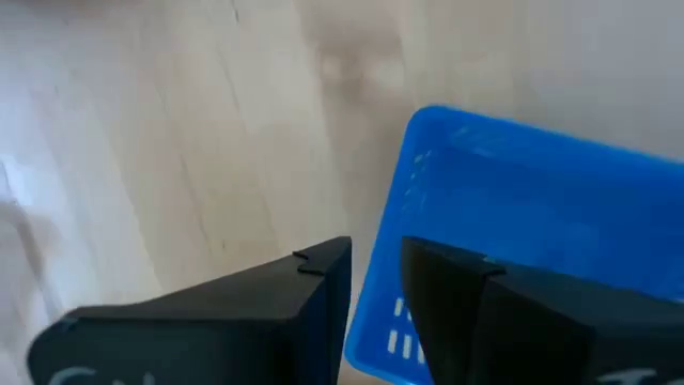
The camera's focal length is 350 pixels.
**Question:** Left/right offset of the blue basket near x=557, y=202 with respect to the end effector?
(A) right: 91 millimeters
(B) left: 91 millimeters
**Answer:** A

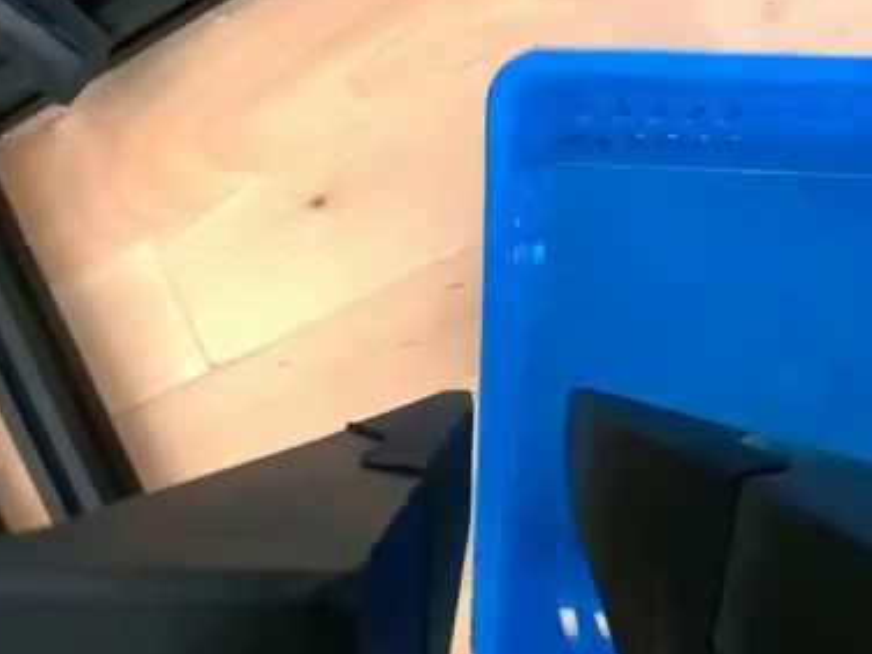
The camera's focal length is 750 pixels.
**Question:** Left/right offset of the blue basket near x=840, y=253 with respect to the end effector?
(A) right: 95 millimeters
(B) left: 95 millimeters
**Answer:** A

